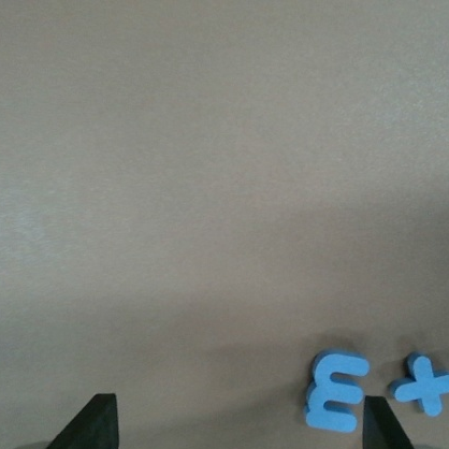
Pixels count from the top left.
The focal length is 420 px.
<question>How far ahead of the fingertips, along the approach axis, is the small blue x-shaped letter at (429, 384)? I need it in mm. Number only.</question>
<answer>30</answer>
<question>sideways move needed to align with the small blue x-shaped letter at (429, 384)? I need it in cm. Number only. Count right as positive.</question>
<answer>+8.6</answer>
